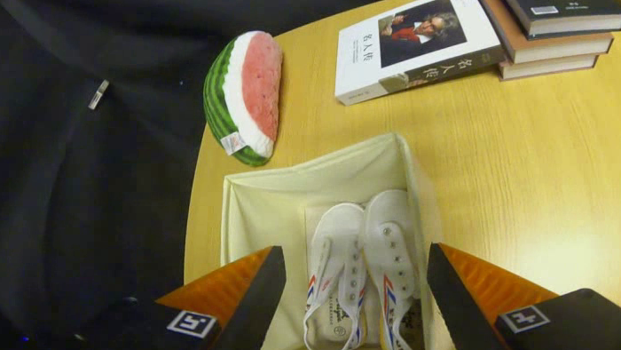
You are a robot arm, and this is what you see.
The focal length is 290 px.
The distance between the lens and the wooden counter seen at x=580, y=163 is 25.0 cm.
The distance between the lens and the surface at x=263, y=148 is 49.5 cm.
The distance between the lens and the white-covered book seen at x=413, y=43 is 37.0 cm.
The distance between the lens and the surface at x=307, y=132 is 50.3 cm.
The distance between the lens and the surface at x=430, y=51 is 34.5 cm.
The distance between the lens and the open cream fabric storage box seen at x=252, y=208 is 34.1 cm.
